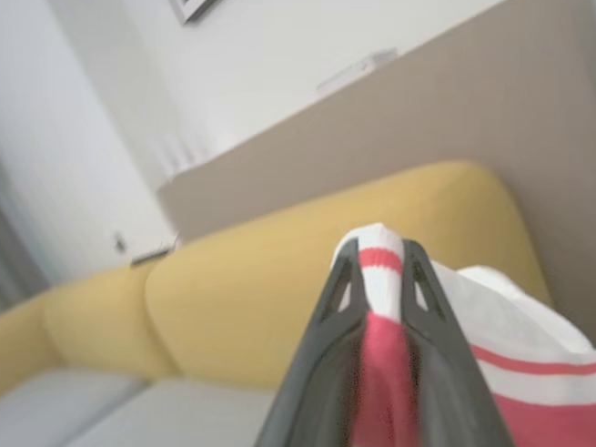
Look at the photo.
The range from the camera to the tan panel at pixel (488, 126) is seventy-five centimetres.
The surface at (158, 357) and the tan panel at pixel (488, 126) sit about one hundred sixteen centimetres from each other.
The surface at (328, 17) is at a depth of one hundred sixteen centimetres.
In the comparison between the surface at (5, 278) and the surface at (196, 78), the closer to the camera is the surface at (196, 78).
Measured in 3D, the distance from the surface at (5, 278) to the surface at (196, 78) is two hundred thirty-two centimetres.
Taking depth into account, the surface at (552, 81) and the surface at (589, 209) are twenty-three centimetres apart.
